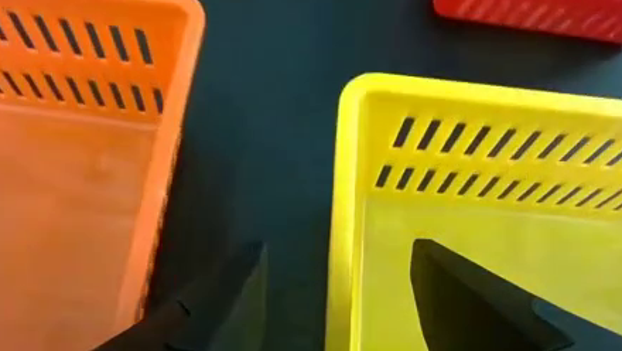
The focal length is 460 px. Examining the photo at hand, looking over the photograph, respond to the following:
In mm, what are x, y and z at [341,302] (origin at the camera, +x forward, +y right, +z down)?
(89, 6, 25)

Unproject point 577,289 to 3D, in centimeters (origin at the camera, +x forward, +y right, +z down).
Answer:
(15.4, 9.0, 3.9)

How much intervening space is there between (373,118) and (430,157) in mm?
26

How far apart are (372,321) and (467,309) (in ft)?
0.238

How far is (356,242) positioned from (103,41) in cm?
9.5

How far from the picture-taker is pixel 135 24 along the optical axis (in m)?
0.122

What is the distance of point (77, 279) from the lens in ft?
0.471

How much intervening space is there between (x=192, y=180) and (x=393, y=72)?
3.44 inches

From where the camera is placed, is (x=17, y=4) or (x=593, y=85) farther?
(x=593, y=85)

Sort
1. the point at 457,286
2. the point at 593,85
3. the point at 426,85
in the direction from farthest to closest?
1. the point at 593,85
2. the point at 426,85
3. the point at 457,286

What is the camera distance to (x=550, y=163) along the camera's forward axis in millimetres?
132

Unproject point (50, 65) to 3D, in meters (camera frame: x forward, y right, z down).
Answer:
(0.140, -0.080, -0.033)

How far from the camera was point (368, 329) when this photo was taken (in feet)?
0.471

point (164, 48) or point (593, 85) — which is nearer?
point (164, 48)

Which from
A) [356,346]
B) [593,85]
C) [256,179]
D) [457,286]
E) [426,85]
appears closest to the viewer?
[457,286]

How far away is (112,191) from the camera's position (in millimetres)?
155

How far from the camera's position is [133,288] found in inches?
4.01

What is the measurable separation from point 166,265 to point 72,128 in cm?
6.1

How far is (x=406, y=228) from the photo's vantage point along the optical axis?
0.156 metres

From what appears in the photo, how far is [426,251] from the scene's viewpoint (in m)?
0.097

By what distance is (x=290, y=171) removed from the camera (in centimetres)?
16.2

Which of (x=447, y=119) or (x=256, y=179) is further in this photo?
(x=256, y=179)

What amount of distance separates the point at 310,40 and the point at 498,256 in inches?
4.21
